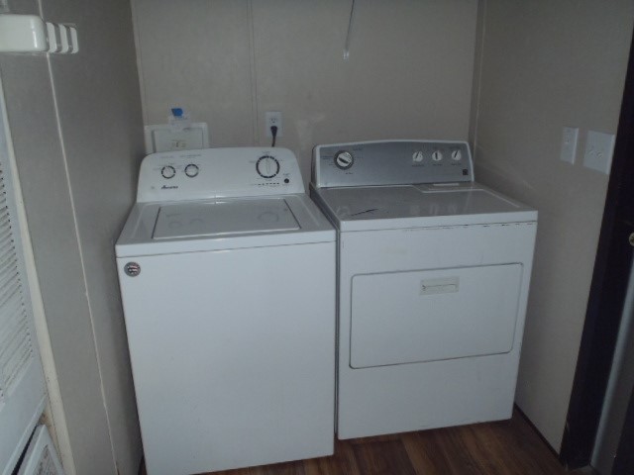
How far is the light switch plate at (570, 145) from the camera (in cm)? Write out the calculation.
Edges: (571, 127), (567, 162)
Actual size: about 12.5 cm
Size in pixels = sqrt((571 - 567)^2 + (162 - 127)^2) = 35 px
Focal length: about 510 px
Distance = focal length * actual size / size in pixels = 510 * 12.5 / 35 = 182.1 cm
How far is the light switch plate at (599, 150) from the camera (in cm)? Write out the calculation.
Edges: (601, 132), (595, 170)
Actual size: about 12.5 cm
Size in pixels = sqrt((601 - 595)^2 + (170 - 132)^2) = 38 px
Distance = focal length * actual size / size in pixels = 510 * 12.5 / 38 = 167.8 cm
